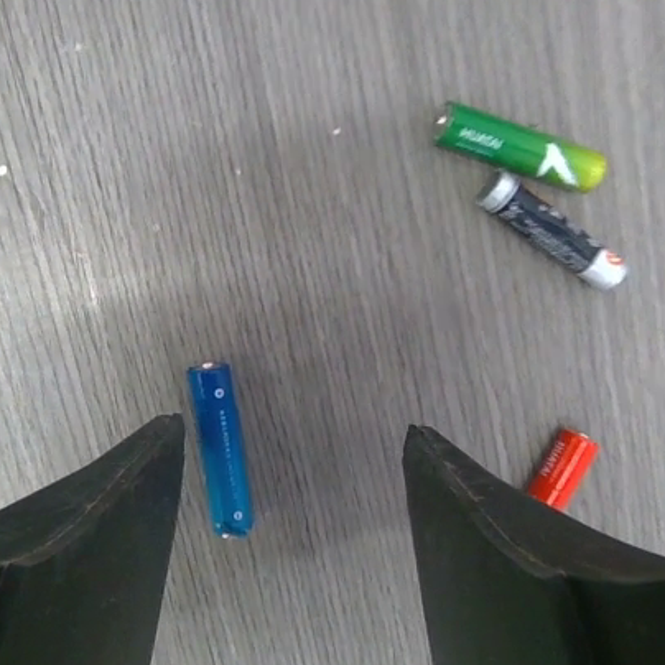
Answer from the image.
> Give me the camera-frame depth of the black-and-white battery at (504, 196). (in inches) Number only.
6.1
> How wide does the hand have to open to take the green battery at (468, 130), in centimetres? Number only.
1.0
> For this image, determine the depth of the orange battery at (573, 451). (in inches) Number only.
6.7
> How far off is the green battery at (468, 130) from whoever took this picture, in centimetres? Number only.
15.1
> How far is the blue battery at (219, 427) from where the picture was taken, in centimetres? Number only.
15.2
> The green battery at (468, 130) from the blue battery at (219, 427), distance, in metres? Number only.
0.091
